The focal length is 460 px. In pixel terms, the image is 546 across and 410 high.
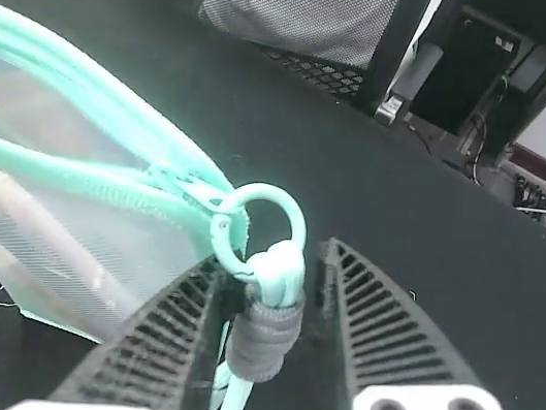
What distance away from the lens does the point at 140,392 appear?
85mm

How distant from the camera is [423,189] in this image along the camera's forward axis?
0.420 meters

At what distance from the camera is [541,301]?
37.1 cm

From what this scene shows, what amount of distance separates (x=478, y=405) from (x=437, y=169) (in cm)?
39.0

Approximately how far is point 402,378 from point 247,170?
31.6 centimetres

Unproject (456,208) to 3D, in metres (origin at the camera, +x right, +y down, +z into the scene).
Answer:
(0.166, 0.003, 0.414)

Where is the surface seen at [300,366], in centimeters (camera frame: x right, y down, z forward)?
(1.8, 10.4, 30.2)

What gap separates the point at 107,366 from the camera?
0.293 feet

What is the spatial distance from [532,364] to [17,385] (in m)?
0.337

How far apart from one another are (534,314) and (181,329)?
13.80 inches

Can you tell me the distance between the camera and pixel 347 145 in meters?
0.433

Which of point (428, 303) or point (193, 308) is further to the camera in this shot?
point (428, 303)

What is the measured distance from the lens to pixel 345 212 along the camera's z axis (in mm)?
384

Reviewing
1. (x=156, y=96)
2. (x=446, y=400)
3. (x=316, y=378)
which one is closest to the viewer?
(x=446, y=400)

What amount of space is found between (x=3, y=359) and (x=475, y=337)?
0.307 metres

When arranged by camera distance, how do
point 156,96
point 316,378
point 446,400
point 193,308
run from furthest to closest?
point 156,96, point 316,378, point 193,308, point 446,400

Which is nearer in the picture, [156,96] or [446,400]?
[446,400]

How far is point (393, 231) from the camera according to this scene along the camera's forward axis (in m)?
0.382

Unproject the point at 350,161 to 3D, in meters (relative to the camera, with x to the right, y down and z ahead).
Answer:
(0.071, -0.040, 0.421)

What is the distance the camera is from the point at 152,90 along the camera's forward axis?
42.3 centimetres

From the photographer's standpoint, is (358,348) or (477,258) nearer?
(358,348)

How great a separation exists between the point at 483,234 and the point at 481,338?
0.101 m

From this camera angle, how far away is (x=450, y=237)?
39.2cm
